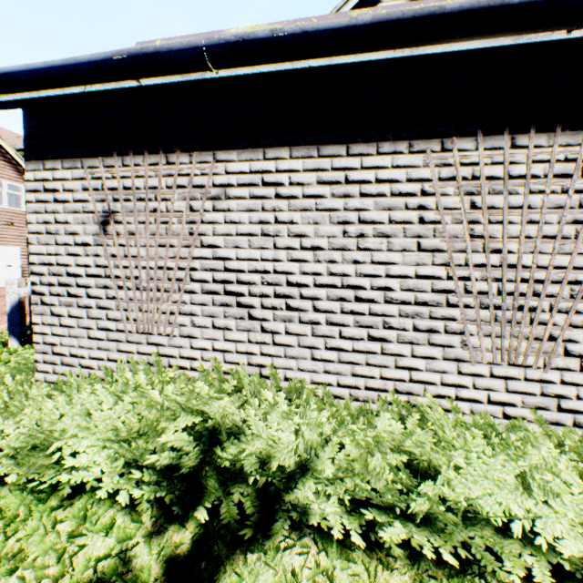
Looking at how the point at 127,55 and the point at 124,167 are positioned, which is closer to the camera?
the point at 127,55

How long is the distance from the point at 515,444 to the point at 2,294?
811 inches

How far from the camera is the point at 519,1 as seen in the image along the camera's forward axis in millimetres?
1870

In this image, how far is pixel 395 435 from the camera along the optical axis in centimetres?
224

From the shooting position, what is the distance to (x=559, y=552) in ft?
6.22

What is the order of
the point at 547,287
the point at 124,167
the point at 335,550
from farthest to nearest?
1. the point at 124,167
2. the point at 547,287
3. the point at 335,550

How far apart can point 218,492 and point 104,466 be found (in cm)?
100

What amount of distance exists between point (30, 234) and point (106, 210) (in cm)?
107

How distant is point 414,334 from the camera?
102 inches

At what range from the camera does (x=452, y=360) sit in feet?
8.31

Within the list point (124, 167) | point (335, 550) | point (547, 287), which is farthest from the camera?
point (124, 167)

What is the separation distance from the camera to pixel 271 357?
2.88 metres

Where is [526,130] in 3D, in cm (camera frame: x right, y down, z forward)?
(184, -126, 228)

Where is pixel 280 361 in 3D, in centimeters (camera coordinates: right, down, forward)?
(-11, 68, 286)

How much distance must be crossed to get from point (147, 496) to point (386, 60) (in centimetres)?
370

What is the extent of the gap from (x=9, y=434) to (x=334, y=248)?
3406 mm

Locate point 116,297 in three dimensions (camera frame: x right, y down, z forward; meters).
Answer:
(-1.92, 0.06, 3.19)

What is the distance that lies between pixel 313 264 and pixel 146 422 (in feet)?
6.29

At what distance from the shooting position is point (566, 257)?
2.30 metres

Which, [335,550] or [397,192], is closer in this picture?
[335,550]

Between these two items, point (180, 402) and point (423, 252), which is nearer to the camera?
point (180, 402)

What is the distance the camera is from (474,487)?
6.17 ft

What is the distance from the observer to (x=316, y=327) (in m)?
2.76
